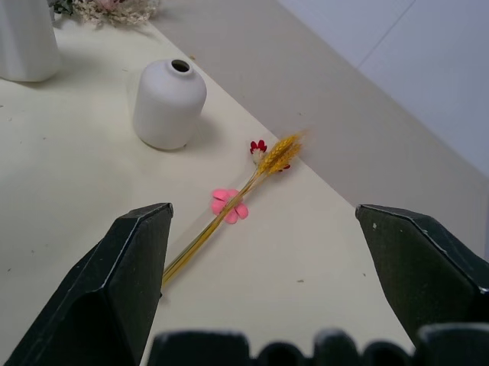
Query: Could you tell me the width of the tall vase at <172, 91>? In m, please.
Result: 0.069
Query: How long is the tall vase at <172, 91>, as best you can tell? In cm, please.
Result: 9.8
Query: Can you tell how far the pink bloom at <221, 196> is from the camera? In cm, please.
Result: 35.2
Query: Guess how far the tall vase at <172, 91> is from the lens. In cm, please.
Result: 29.8
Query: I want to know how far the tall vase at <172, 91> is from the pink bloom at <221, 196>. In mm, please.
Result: 127
